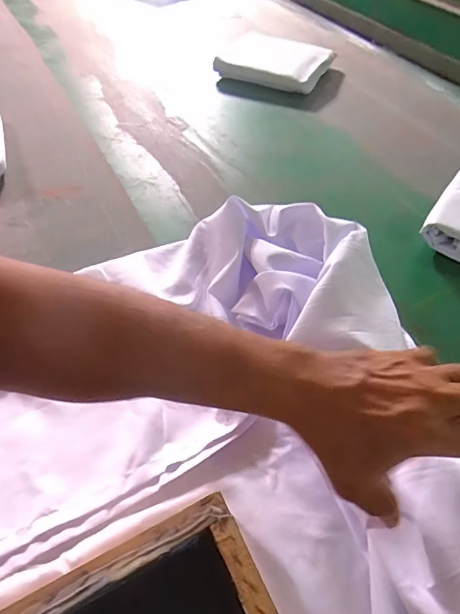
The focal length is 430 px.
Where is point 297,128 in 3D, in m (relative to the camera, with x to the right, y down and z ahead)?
(0.129, -0.343, 0.830)

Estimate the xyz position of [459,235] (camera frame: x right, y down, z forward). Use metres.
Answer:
(0.322, -0.100, 0.605)

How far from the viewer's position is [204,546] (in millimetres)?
382

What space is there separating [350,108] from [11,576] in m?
0.93

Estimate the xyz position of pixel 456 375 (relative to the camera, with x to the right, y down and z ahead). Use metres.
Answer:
(0.162, 0.049, 0.308)

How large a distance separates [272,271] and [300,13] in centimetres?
116.2

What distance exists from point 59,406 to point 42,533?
0.428 ft

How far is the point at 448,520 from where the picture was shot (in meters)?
0.33

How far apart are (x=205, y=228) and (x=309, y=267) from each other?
17.6 cm

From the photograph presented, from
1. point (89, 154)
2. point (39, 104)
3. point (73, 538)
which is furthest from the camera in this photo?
point (39, 104)

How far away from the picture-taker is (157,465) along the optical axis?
0.43 metres

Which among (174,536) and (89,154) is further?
(89,154)

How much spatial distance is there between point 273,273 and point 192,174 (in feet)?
1.17

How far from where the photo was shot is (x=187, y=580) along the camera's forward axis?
372 millimetres

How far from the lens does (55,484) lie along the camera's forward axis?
0.43m

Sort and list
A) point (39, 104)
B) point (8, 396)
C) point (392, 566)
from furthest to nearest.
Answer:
1. point (39, 104)
2. point (8, 396)
3. point (392, 566)

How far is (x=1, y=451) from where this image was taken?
1.479 ft

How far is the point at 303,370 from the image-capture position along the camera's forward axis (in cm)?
29.5

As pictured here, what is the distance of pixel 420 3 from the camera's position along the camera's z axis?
1.87m

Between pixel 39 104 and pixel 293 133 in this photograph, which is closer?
pixel 293 133

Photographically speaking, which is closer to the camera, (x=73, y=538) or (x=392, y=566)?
(x=392, y=566)

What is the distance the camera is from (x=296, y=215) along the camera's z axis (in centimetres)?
57.2

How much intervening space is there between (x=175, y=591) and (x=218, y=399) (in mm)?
198
